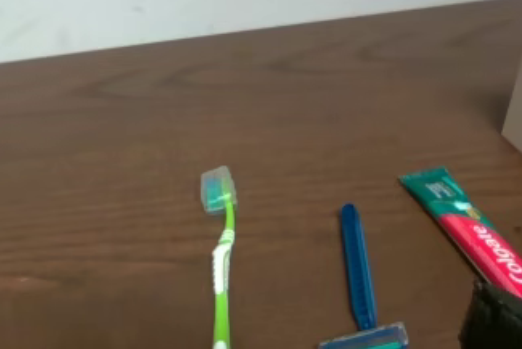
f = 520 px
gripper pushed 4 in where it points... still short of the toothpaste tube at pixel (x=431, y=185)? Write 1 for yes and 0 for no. 1
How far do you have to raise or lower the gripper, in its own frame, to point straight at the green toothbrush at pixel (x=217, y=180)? 4.9 in down
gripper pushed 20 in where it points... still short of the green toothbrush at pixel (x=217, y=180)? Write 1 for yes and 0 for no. 0
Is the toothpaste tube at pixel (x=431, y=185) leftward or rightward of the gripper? right
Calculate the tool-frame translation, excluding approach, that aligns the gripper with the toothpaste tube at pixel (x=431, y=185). 6.0 in right / 4.5 in down
